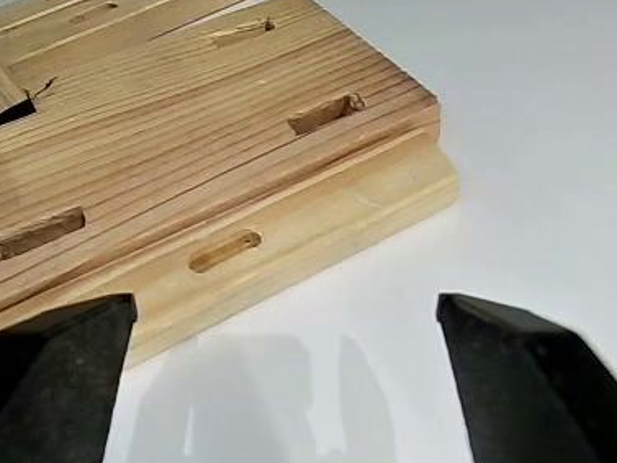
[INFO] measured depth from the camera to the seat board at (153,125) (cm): 23
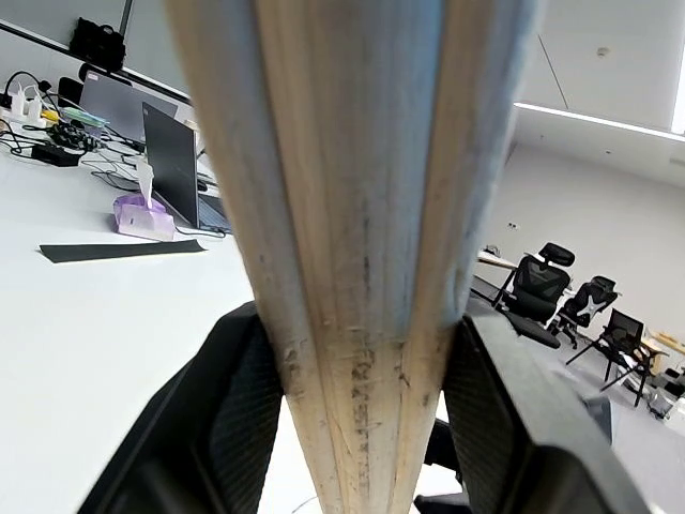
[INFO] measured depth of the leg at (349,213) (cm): 5
